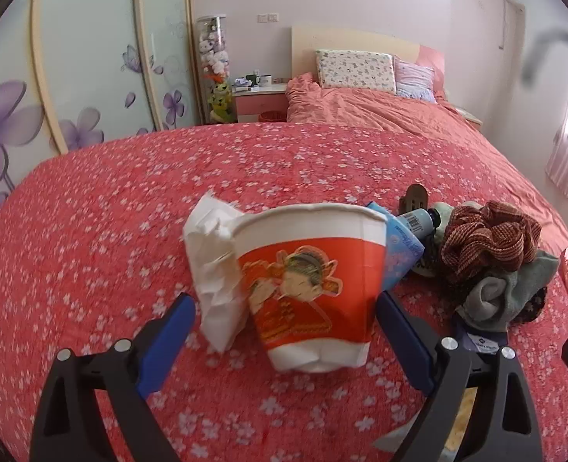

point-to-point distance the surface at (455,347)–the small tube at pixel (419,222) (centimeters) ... 12.3
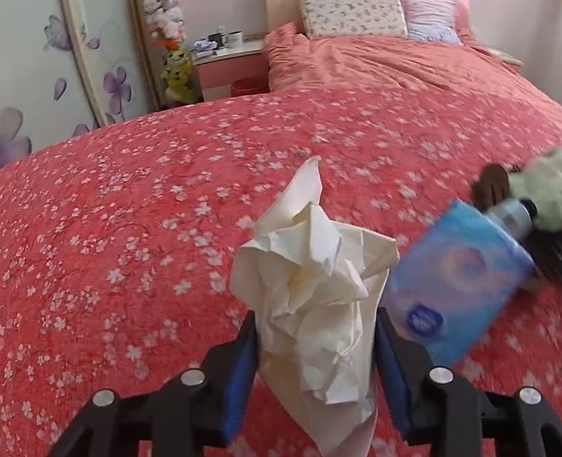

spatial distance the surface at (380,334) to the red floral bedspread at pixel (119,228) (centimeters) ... 20.5
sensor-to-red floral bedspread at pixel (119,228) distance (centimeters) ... 21.6
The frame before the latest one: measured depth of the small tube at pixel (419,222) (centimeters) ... 16.5
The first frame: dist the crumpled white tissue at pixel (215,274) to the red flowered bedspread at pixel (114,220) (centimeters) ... 17.7
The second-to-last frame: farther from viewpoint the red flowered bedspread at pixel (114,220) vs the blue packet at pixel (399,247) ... red flowered bedspread
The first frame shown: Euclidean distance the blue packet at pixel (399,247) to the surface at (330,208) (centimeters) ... 5.7
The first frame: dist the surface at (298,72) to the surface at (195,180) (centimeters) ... 190.5
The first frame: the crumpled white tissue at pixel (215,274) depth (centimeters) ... 13.5
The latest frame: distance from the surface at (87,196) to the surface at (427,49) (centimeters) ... 183.1
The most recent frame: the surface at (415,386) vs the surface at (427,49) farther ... surface at (427,49)
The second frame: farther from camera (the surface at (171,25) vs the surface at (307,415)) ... surface at (171,25)
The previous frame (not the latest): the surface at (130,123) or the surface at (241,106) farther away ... surface at (241,106)
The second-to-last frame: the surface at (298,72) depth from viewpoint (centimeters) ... 168.1
